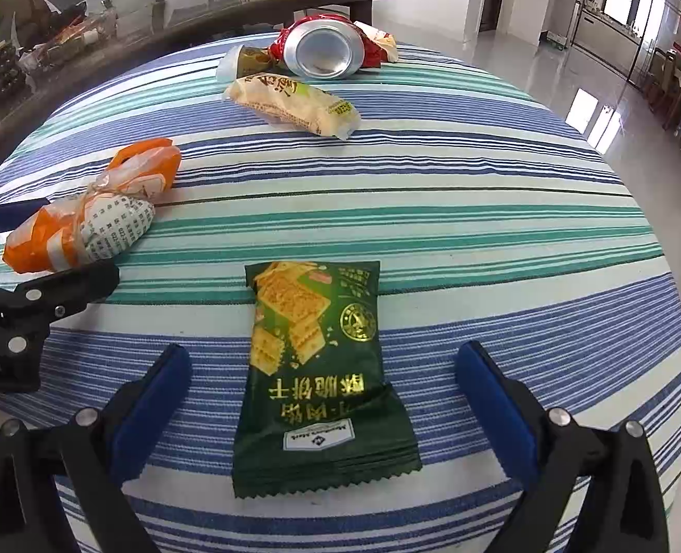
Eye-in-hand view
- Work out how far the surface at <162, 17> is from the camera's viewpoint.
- I'd say 118.1 centimetres.
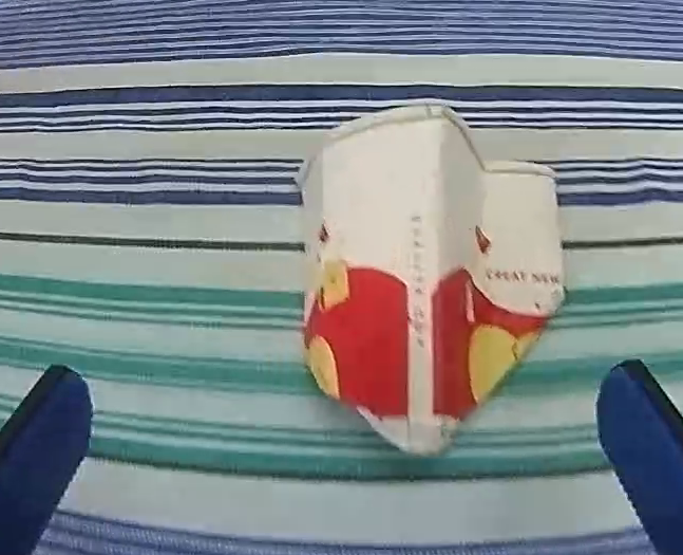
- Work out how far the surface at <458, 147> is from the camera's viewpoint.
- I'd say 16.3 centimetres.
